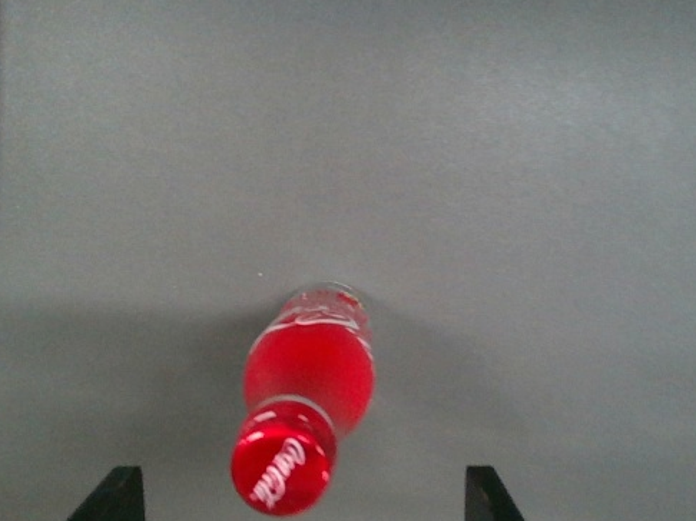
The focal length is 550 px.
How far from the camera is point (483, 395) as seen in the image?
325 millimetres

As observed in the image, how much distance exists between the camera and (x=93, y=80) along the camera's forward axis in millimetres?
308

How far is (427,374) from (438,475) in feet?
0.21

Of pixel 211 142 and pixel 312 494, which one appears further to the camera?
pixel 211 142

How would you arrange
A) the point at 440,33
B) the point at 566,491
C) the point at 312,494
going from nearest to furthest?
the point at 312,494 < the point at 440,33 < the point at 566,491

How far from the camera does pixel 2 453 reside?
1.069 ft

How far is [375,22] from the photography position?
1.006 ft

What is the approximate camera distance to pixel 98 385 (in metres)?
0.32

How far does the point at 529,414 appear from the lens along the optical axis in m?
0.33

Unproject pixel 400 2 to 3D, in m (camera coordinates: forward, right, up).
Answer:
(0.306, 0.028, 0.140)

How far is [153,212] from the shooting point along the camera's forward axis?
314 mm

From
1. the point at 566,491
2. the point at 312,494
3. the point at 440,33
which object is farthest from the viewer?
the point at 566,491

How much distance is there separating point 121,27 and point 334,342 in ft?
0.73

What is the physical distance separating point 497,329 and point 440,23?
174 millimetres

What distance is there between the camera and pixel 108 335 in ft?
1.05

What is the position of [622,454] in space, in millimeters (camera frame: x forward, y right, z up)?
(329, 165, -117)

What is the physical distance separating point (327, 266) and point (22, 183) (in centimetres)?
18.1

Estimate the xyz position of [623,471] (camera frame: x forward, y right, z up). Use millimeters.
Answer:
(330, 166, -128)

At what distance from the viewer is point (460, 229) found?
31.6cm

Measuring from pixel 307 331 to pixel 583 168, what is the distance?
198 millimetres

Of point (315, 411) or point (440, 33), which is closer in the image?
point (315, 411)

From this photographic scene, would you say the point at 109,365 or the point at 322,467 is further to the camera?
the point at 109,365

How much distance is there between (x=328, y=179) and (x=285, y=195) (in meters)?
0.03
